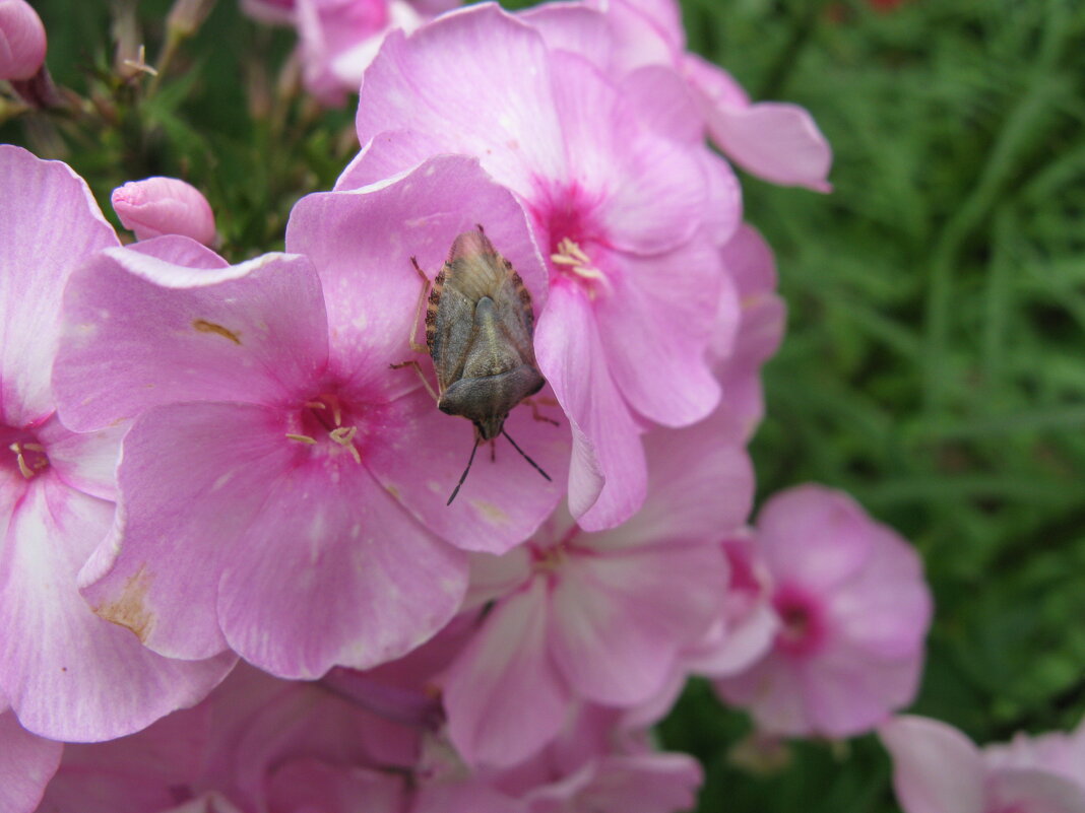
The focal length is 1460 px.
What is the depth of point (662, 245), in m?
0.103
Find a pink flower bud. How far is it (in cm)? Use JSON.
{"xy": [164, 209], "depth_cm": 8.8}
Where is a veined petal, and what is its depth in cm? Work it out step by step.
Pixel: (186, 333)
Edge pixels: (60, 352), (324, 316)
Size in the image = √((324 - 60)² + (352 - 316)²) = 266 px
Actual size ≈ 1.5 cm
Distance from the camera = focal length · actual size / size in the image = 1460 · 1.5 / 266 = 8.2 cm
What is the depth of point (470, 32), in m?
0.095
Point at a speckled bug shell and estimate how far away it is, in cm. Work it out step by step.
Pixel: (482, 335)
Edge pixels: (473, 231), (489, 439)
Size in the image = √((489 - 473)² + (439 - 231)²) = 209 px
Actual size ≈ 1.2 cm
Distance from the camera = focal length · actual size / size in the image = 1460 · 1.2 / 209 = 8.4 cm
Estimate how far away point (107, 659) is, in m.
0.087
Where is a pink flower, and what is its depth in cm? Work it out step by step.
Pixel: (294, 434)
Edge pixels: (246, 656), (346, 196)
Size in the image = √((346 - 246)² + (656 - 196)²) = 471 px
Actual size ≈ 2.8 cm
Distance from the camera = focal length · actual size / size in the image = 1460 · 2.8 / 471 = 8.7 cm
